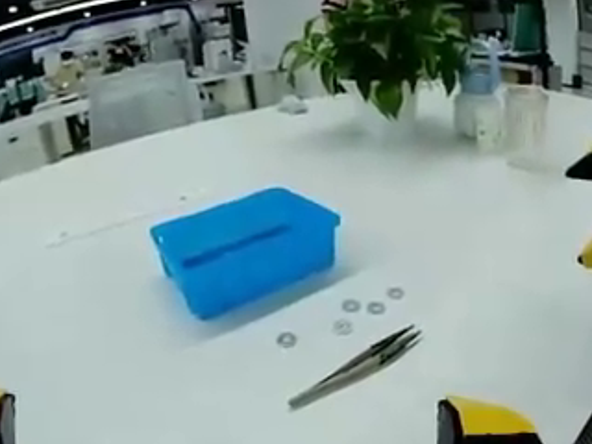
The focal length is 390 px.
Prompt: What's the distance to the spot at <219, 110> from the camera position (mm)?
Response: I'd say 3584 millimetres.

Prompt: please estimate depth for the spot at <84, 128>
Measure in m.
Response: The camera is 2.894 metres from the spot at <84, 128>.

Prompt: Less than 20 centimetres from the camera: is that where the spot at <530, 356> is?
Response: no

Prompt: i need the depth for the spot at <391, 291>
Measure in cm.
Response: Somewhere near 36.6 centimetres.

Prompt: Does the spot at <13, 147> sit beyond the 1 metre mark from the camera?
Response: yes

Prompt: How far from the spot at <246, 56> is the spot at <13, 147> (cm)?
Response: The distance is about 221.8 centimetres.

